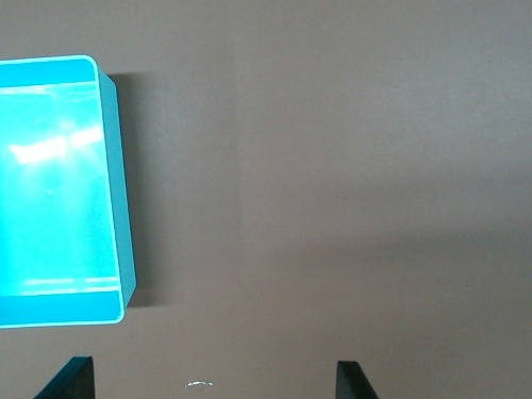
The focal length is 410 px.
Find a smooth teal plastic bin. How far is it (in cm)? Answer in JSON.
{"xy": [12, 146], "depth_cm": 57.7}
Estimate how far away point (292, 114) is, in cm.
56.9
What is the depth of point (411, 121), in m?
0.570
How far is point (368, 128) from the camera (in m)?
0.572
